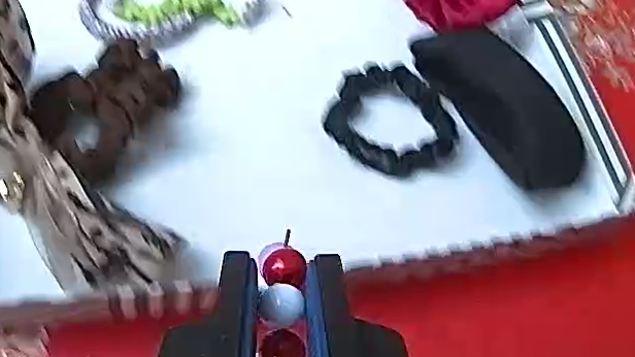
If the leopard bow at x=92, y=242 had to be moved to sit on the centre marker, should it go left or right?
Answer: right
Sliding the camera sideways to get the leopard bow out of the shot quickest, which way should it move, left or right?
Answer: right
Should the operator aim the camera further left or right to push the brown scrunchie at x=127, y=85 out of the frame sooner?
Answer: right
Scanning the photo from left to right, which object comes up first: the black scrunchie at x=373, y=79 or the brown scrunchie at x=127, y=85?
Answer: the brown scrunchie
